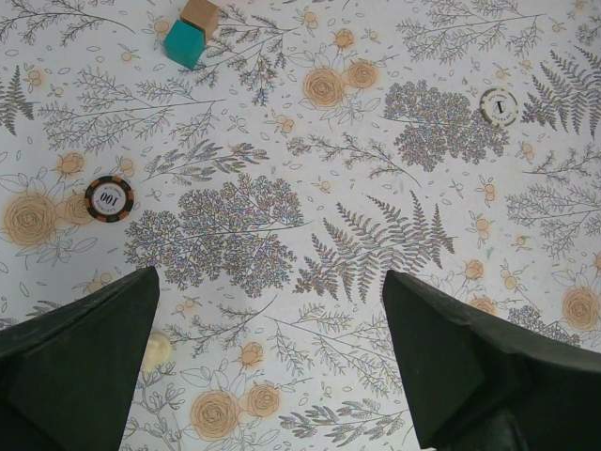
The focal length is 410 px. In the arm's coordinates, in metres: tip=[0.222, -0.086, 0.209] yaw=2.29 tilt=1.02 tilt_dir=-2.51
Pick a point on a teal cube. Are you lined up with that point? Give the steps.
Teal cube: pixel (184, 42)
Spot straight below the gripper: (239, 284)
Offset right in the picture ≈ -0.052 m
Offset up in the picture ≈ 0.200 m
Picture right, in the arm's axes = (cos(yaw), sin(yaw)) = (cos(2.29), sin(2.29)) = (-0.659, 0.752)
Picture up, in the arm's axes = (-sin(yaw), cos(yaw)) = (-0.752, -0.659)
Move = offset right * picture right + offset up * picture up = -0.052 * (-0.659, 0.752) + 0.200 * (-0.752, -0.659) = (-0.116, -0.171) m
Goal = tip + move = (0.222, -0.086) + (-0.116, -0.171) = (0.106, -0.257) m
Distance to move = sqrt((-0.116)^2 + (-0.171)^2) = 0.207 m
Lined up (within 0.02 m)? 0.207 >= 0.02, so no
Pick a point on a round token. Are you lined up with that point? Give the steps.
Round token: pixel (109, 193)
Spot straight below the gripper: (239, 284)
Offset right in the picture ≈ -0.111 m
Offset up in the picture ≈ 0.074 m
Picture right, in the arm's axes = (cos(yaw), sin(yaw)) = (cos(2.29), sin(2.29)) = (-0.659, 0.752)
Picture up, in the arm's axes = (-sin(yaw), cos(yaw)) = (-0.752, -0.659)
Move = offset right * picture right + offset up * picture up = -0.111 * (-0.659, 0.752) + 0.074 * (-0.752, -0.659) = (0.018, -0.132) m
Goal = tip + move = (0.222, -0.086) + (0.018, -0.132) = (0.240, -0.218) m
Distance to move = sqrt(0.018^2 + (-0.132)^2) = 0.133 m
Lined up (within 0.02 m)? 0.133 >= 0.02, so no
